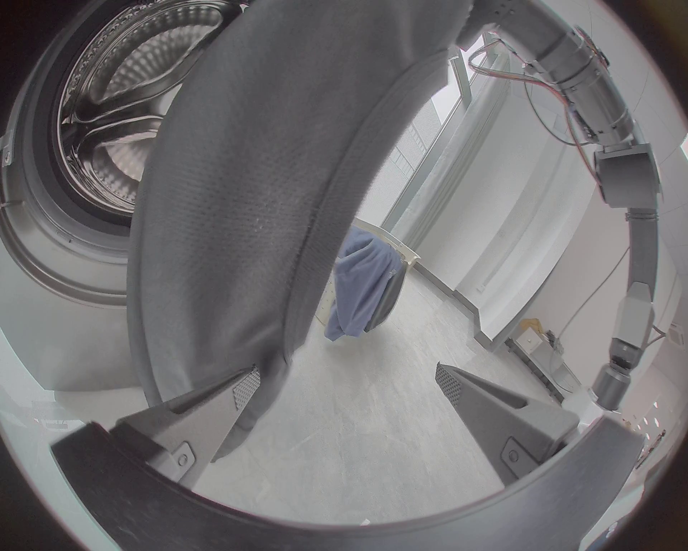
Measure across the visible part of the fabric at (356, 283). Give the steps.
Actual size ≈ 32.6 cm
Edge pixels: (325, 335), (382, 240)
Size in the image = √((382 − 325)² + (335 − 240)²) = 111 px
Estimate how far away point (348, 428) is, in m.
0.380
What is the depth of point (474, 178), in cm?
173.8
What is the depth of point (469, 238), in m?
1.885
